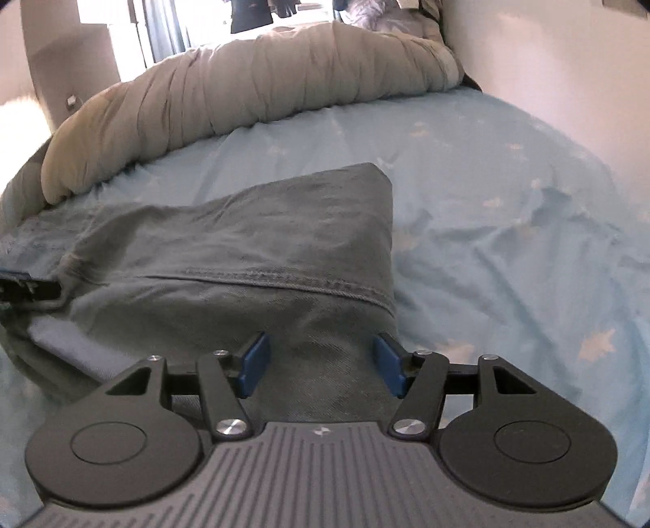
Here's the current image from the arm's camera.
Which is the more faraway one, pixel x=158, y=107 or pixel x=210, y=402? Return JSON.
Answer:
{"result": "pixel x=158, y=107"}
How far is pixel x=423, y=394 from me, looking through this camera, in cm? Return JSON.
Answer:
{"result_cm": 6.8}
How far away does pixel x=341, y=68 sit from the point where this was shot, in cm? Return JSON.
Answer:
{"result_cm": 50.4}
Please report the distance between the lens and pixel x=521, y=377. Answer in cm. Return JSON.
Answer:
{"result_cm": 6.8}
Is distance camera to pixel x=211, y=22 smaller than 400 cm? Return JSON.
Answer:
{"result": true}
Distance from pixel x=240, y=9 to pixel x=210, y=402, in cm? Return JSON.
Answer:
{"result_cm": 180.7}
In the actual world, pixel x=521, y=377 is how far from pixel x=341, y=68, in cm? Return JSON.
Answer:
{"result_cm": 60.2}
